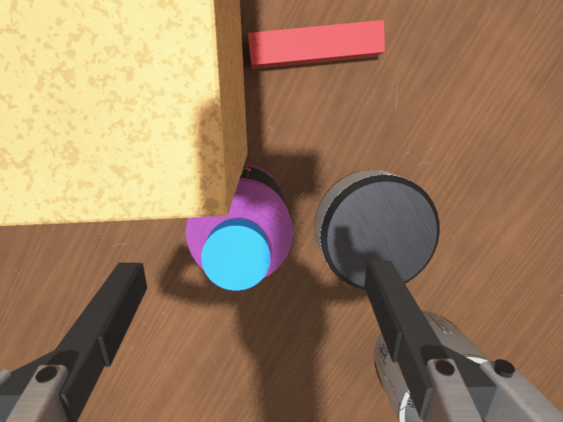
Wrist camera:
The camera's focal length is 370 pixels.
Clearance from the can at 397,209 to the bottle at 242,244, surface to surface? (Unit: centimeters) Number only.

2.6

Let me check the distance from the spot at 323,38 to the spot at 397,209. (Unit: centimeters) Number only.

12.3

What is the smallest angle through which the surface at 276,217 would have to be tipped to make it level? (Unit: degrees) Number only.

58

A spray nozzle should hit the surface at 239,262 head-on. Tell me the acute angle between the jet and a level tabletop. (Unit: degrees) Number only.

90

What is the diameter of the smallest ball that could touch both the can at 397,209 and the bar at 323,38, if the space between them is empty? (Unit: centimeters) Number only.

7.9

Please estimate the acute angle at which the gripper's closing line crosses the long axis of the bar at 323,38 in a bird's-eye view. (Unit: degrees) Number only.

6

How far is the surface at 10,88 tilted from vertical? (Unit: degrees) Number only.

90

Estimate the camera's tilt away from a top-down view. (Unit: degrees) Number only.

14

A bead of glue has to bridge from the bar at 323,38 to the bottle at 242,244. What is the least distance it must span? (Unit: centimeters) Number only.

6.6

